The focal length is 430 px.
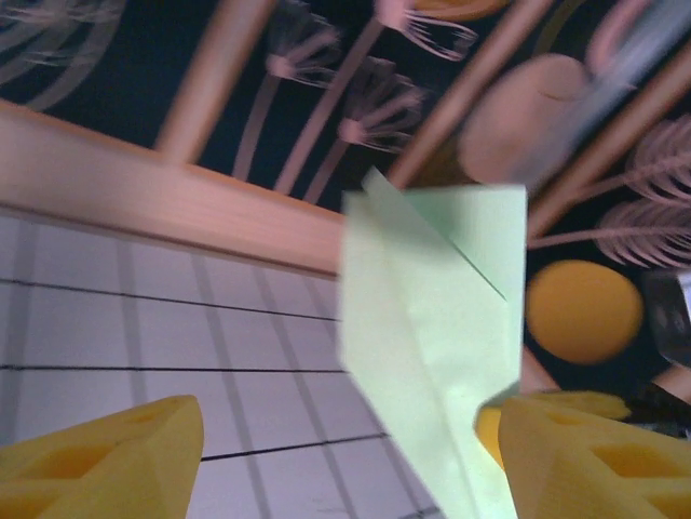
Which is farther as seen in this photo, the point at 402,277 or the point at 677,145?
the point at 677,145

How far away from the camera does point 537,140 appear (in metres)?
0.823

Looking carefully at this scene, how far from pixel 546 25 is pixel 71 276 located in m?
0.734

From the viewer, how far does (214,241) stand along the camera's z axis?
65.7 cm

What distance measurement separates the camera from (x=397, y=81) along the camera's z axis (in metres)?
0.606

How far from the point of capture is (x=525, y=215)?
20.3cm

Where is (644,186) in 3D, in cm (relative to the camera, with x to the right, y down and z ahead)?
(50.4, -12.7, 71.0)

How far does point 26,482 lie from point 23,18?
0.492m

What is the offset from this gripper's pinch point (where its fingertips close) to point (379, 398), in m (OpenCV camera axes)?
(0.019, 0.042, 0.144)

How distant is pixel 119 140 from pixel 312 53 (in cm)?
25.5

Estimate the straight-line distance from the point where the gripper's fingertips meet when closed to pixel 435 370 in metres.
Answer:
0.131

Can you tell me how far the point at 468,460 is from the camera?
20.8 centimetres

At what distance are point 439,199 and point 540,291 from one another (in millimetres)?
670

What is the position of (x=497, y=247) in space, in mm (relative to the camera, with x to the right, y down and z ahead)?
(75, -7, 207)

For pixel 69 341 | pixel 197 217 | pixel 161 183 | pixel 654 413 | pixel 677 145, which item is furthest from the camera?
pixel 677 145

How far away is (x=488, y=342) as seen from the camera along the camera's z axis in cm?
20.7

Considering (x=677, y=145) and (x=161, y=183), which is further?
(x=677, y=145)

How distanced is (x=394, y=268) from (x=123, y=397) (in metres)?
0.313

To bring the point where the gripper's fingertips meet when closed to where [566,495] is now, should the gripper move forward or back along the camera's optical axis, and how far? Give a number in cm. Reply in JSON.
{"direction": "back", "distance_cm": 2.5}

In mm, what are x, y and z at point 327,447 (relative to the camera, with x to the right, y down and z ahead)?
(-18, 214, 493)

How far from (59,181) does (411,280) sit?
478 mm

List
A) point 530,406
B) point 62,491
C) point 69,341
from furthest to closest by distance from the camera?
point 69,341
point 530,406
point 62,491

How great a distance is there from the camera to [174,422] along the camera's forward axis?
0.261ft

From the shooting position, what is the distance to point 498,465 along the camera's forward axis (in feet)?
0.659

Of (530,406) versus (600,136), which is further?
(600,136)

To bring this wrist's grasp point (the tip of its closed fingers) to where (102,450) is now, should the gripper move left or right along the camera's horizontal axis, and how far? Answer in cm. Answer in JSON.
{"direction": "left", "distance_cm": 4.2}

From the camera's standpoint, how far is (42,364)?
375mm
